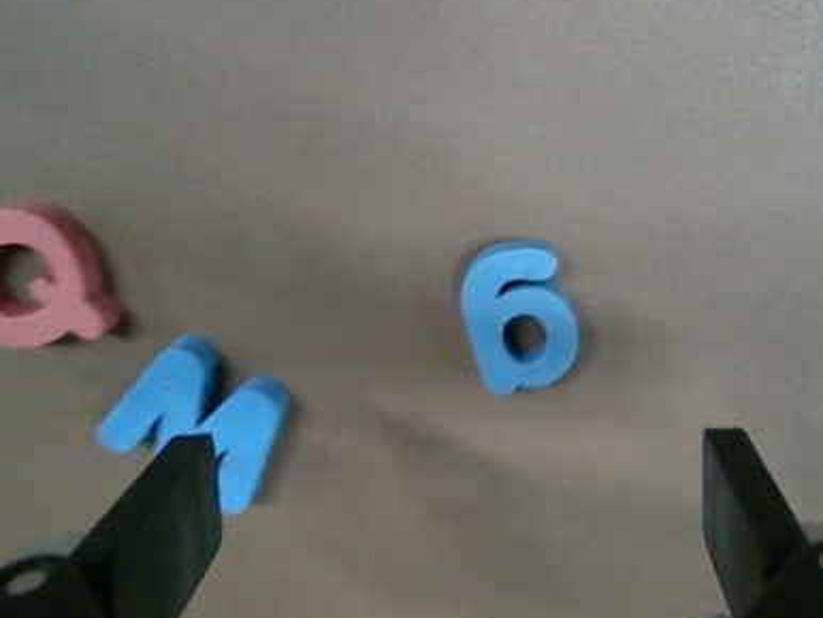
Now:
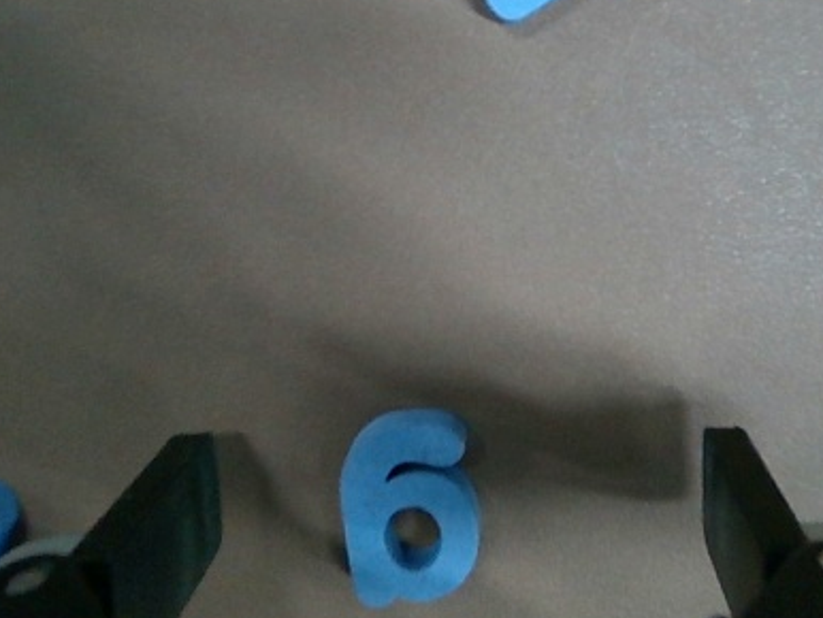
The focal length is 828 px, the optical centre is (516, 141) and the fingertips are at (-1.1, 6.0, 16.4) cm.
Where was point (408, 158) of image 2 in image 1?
[477, 37]
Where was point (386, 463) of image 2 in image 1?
[496, 283]
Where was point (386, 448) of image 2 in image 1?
[495, 272]
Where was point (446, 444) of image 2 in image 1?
[542, 261]
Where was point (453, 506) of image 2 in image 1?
[553, 310]
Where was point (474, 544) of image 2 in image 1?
[574, 337]
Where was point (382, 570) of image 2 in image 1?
[504, 366]
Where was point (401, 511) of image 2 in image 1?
[512, 320]
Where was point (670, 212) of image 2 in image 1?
[702, 51]
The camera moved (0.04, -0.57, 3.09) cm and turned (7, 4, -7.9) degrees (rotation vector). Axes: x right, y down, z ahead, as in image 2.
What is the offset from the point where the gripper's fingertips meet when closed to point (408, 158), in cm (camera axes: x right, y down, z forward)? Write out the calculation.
In image 1: (477, 37)
Lens distortion: small
With the camera's turn undone = (477, 37) rotated by (-7, -4, 7.9) degrees = (427, 130)
Parallax in y = 130 - 158 = -28 px
Pixels from centre = 130 - 141 = -11 px
Depth = (focal length × move down - pixels from centre × move ahead) / parallax = (828 × (-0.57) - (-11) × 3.09) / (-28) = (-471.96 - (-33.99)) / (-28) = -437.97 / (-28) = 15.6 cm
Right of the camera = (x - centre x) × depth / focal length = (408 - 516) × 15.6 / 828 = -2.0 cm
Down from the camera = (y - centre y) × depth / focal length = (158 - 141) × 15.6 / 828 = 0.3 cm
Offset = (right, down, depth) - fingertips = (-2.0, 0.3, 15.6) - (-1.1, 6.0, 16.4) = (-0.9, -5.7, -0.8) cm
Between the fingers? no
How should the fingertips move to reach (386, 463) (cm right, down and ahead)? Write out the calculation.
In image 1: (496, 283)
Lens distortion: small
With the camera's turn undone = (496, 283) rotated by (-7, -4, 7.9) degrees = (409, 382)
Parallax in y = 382 - 463 = -81 px
Pixels from centre = 382 - 141 = 241 px
Depth = (focal length × move down - pixels from centre × move ahead) / parallax = (828 × (-0.57) - 241 × 3.09) / (-81) = (-471.96 - 744.69) / (-81) = -1216.65 / (-81) = 15.0 cm
Right of the camera = (x - centre x) × depth / focal length = (386 - 516) × 15.0 / 828 = -2.4 cm
Down from the camera = (y - centre y) × depth / focal length = (463 - 141) × 15.0 / 828 = 5.8 cm
Offset = (right, down, depth) - fingertips = (-2.4, 5.8, 15.0) - (-1.1, 6.0, 16.4) = (-1.3, -0.2, -1.4) cm
Between the fingers? yes
